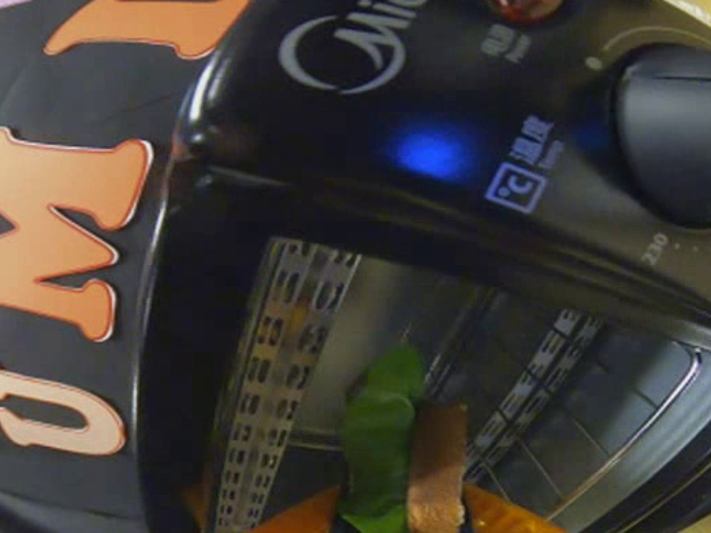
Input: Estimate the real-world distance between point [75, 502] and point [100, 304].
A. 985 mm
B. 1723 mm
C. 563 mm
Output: C
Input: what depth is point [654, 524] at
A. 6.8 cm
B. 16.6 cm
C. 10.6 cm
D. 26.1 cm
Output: C
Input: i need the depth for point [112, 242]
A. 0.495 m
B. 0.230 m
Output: A
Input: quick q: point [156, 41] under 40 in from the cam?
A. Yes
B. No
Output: A
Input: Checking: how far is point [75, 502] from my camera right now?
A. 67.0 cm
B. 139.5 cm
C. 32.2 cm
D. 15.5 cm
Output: A
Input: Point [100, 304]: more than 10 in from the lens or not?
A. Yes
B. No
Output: A
